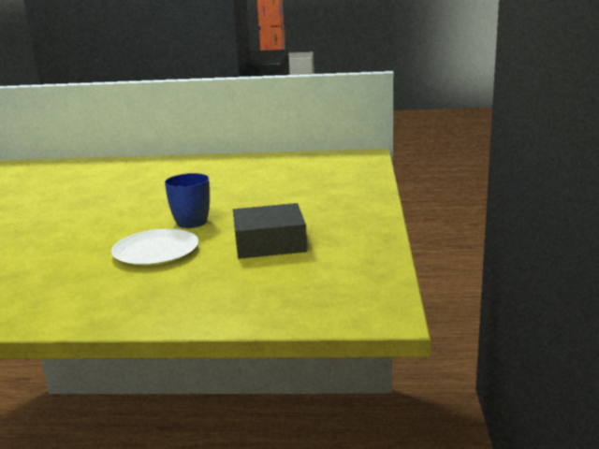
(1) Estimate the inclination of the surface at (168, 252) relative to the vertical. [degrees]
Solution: 90
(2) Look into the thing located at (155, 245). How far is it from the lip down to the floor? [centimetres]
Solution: 1.0
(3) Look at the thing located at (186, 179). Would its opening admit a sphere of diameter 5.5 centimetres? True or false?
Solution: true
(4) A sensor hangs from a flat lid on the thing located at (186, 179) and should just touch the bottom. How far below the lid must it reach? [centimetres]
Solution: 8.5
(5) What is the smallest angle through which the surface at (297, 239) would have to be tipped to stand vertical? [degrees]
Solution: 0
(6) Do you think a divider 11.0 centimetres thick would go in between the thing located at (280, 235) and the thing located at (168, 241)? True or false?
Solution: false
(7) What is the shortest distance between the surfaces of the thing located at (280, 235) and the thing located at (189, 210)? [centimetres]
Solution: 7.5
